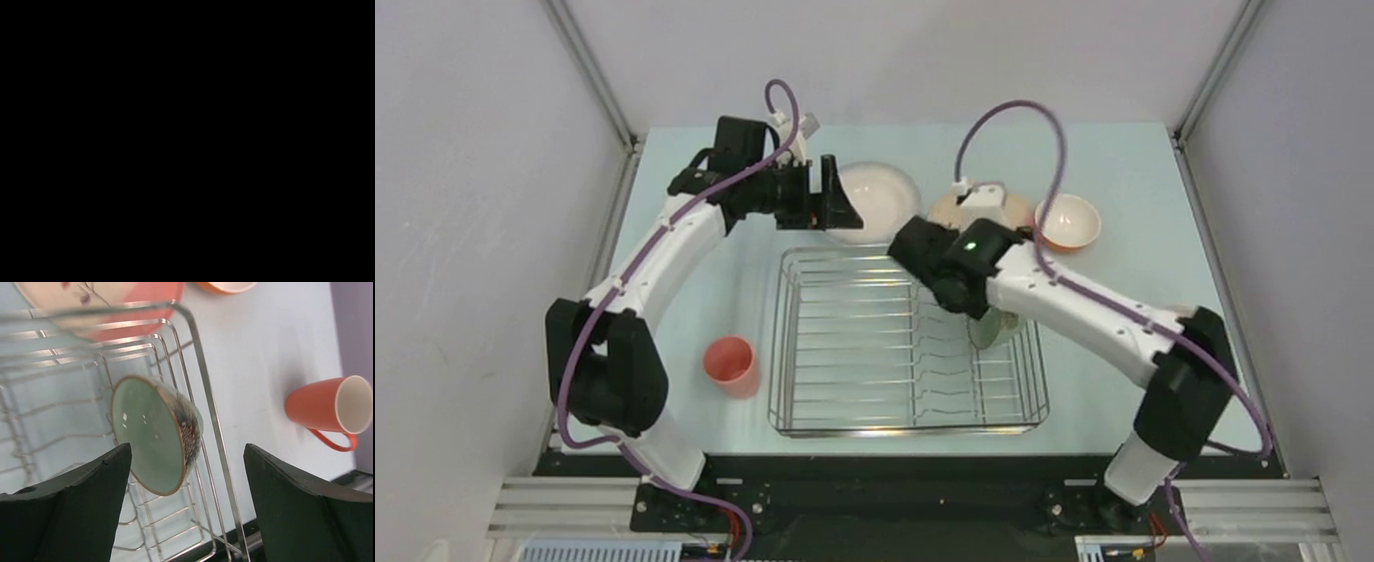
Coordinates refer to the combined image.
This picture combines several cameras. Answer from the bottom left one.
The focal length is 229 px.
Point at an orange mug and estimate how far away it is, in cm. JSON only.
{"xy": [329, 411], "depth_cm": 31.4}
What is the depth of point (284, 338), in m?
0.40
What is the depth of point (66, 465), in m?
0.28
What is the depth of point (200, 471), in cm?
34.6
